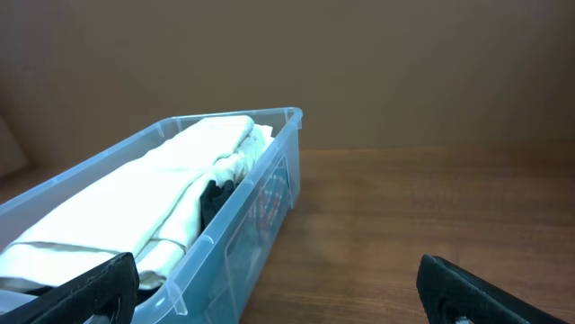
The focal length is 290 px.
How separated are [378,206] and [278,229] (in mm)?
149

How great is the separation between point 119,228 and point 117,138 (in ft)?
2.00

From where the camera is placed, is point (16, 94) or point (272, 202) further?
point (16, 94)

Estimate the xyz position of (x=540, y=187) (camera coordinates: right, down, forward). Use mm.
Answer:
(355, 37, 401)

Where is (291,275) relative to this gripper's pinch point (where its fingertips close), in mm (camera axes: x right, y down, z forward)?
(8, 96, 237)

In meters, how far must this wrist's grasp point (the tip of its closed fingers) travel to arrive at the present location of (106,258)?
0.19

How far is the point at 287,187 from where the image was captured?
16.47 inches

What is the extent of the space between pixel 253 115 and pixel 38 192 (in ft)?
0.98

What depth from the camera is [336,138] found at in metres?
0.62

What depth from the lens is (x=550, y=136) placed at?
0.52 meters

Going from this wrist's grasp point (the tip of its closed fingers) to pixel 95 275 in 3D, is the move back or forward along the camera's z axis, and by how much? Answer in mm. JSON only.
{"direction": "back", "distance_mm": 21}

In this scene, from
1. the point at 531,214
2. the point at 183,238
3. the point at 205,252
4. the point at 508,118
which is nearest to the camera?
the point at 205,252

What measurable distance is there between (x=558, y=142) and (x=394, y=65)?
0.31 m

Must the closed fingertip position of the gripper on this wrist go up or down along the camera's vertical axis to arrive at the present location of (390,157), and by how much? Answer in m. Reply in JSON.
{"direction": "up", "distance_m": 0.042}

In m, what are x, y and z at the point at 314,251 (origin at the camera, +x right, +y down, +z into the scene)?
(0.037, 0.113, 0.362)

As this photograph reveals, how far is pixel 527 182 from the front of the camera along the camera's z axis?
418 millimetres

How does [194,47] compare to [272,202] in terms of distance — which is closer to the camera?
[272,202]

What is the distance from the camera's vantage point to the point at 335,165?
56.0cm

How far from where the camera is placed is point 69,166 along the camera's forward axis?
0.81m

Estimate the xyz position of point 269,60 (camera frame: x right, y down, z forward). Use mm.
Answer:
(-29, -196, 573)

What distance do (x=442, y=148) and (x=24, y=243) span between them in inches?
24.20

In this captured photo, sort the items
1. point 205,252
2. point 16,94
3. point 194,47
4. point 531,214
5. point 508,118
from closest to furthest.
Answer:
point 205,252, point 531,214, point 508,118, point 194,47, point 16,94

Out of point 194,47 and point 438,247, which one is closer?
point 438,247

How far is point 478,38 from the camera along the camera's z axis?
0.47m

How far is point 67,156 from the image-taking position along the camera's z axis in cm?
84.0

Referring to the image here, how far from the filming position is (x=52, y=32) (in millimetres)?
657

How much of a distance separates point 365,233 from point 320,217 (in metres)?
0.07
